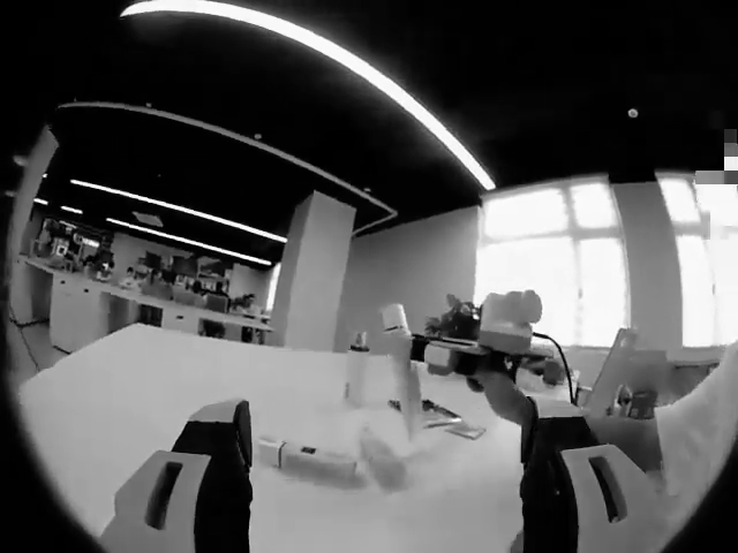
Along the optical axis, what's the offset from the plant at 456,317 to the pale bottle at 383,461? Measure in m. about -0.81 m
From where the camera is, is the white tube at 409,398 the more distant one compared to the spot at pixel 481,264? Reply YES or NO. NO
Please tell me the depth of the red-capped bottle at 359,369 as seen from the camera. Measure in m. about 0.51 m
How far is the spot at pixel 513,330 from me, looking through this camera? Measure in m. about 0.24 m
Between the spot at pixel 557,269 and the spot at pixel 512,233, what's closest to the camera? the spot at pixel 557,269
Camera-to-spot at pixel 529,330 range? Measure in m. about 0.24 m
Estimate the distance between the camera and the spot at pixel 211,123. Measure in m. about 1.66 m
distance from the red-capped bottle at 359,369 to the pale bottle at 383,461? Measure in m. about 0.27 m
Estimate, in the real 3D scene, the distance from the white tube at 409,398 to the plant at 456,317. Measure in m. about 0.81 m
